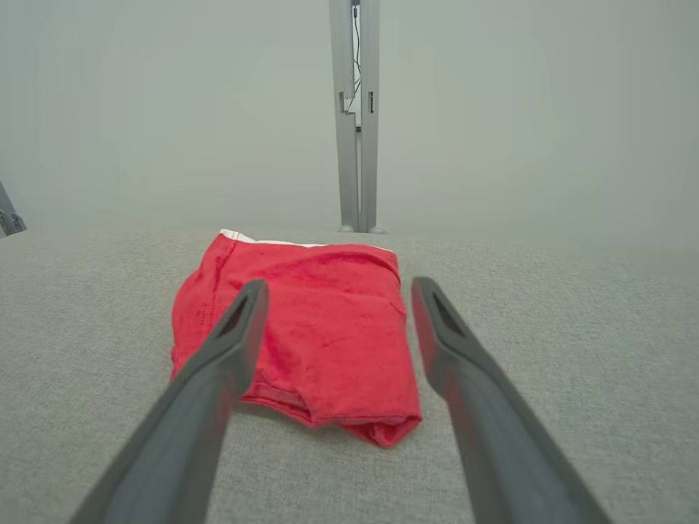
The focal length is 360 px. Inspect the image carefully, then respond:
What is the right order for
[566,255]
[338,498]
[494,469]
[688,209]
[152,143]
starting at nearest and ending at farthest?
[494,469] < [338,498] < [566,255] < [688,209] < [152,143]

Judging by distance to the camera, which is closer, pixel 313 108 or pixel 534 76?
pixel 534 76

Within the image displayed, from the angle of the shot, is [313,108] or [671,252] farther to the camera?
[313,108]

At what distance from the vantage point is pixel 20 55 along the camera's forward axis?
2.329ft

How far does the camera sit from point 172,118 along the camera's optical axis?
72.5 cm

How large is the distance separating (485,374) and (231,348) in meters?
0.054

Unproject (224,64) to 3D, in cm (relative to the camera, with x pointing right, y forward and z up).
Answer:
(-23.4, 65.2, 37.2)

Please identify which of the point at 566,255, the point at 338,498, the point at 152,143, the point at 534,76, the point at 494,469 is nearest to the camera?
the point at 494,469

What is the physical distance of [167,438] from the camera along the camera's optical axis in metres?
0.058

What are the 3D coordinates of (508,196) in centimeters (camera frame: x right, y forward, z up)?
(29.5, 68.4, 12.1)

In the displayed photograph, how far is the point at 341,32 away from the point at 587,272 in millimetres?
523

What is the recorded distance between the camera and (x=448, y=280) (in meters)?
0.346

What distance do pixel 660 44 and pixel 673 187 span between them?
23.3cm

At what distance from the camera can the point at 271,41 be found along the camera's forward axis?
620 millimetres

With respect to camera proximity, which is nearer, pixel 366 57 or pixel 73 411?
pixel 73 411

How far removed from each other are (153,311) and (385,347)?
0.707 feet

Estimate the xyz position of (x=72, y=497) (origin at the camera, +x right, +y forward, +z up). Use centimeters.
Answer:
(-15.2, 18.2, -13.0)

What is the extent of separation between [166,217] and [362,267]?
2.422ft

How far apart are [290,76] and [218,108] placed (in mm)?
164

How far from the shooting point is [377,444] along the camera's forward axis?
20.4 centimetres

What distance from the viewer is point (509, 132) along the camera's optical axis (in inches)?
24.75

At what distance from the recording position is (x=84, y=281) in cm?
35.6

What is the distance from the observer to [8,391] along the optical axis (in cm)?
23.8
